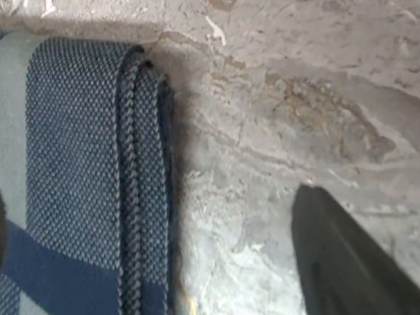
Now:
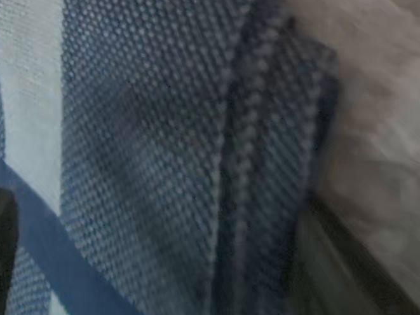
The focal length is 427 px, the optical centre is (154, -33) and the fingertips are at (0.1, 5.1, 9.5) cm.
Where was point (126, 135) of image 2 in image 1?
[67, 148]
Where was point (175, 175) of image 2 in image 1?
[95, 157]
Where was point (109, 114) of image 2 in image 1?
[57, 139]
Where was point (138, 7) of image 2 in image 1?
[69, 69]
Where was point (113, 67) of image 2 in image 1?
[57, 108]
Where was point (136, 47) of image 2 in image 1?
[69, 91]
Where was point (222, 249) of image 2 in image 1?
[124, 190]
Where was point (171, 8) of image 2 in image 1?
[86, 66]
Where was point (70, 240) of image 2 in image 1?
[34, 239]
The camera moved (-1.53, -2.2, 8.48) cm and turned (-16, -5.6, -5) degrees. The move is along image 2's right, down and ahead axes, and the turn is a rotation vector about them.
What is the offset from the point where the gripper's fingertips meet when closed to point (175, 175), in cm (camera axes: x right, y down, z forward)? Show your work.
Same point in image 1: (95, 157)
Lens distortion: small
With the camera's turn undone = (95, 157) rotated by (16, 5.6, 5) degrees = (130, 22)
Disparity in y = 22 − 175 = -153 px
Pixels from centre = 22 − (-33) = 55 px
Depth = (focal length × move down − pixels from centre × move ahead) / disparity = (427 × (-2.2) − 55 × 8.48) / (-153) = (-939.4 − 466.4) / (-153) = -1405.8 / (-153) = 9.2 cm
Right of the camera ≈ 0.5 cm
Down from the camera ≈ 4.2 cm
From the fingertips = (right, down, depth) − fingertips = (0.5, 4.2, 9.2) − (0.1, 5.1, 9.5) = (0.4, -0.9, -0.3) cm
If I closed now, would that point be between the fingertips? yes
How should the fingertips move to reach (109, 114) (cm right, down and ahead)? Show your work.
Same point in image 1: (57, 139)
Lens distortion: small, but non-square pixels can throw off triangulation
Estimated depth ≈ 9.9 cm
Right of the camera ≈ -1.0 cm
Down from the camera ≈ 3.2 cm
From the fingertips = (right, down, depth) − fingertips = (-1.0, 3.2, 9.9) − (0.1, 5.1, 9.5) = (-1.1, -1.9, 0.4) cm
If I closed now, would that point be between the fingertips? maybe
